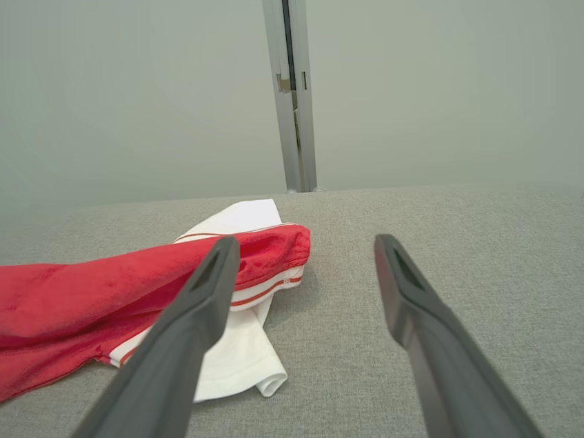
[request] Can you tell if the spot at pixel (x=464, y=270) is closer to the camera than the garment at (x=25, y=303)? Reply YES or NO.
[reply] NO
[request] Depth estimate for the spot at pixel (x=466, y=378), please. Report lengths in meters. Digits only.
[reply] 0.064
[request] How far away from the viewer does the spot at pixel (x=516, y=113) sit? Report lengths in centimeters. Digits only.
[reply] 70.6
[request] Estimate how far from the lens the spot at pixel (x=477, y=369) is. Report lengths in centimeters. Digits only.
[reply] 6.5
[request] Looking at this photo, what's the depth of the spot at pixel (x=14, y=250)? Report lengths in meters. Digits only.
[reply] 0.435
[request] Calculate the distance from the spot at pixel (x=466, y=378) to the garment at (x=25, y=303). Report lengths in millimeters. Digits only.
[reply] 317
